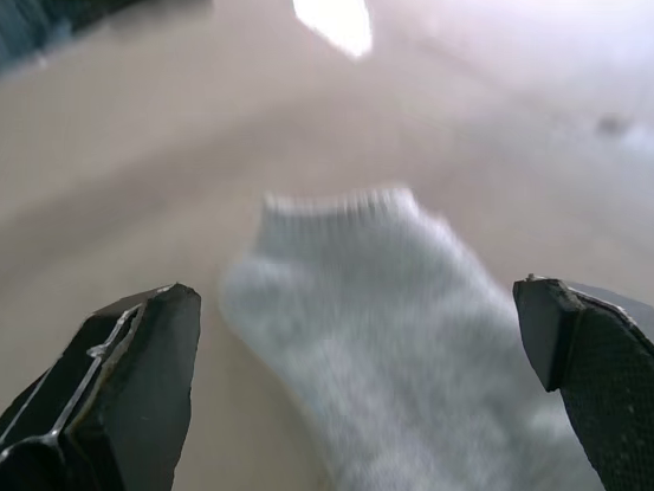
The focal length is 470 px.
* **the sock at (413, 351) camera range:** 0.146 metres.
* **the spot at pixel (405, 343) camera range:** 0.149 metres.
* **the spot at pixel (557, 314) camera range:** 0.083 metres.
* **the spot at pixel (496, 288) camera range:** 0.150 metres.
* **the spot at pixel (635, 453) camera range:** 0.068 metres.
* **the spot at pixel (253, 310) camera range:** 0.176 metres.
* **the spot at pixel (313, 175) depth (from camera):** 0.215 metres.
